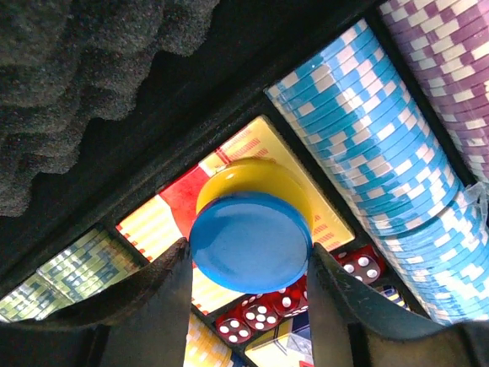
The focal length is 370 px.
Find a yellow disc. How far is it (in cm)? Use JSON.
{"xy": [254, 179], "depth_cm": 13.9}
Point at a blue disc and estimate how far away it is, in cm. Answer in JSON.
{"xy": [250, 240], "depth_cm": 14.2}
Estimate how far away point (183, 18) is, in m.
0.100
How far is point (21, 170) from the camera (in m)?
0.125
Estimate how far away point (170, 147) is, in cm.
13.3
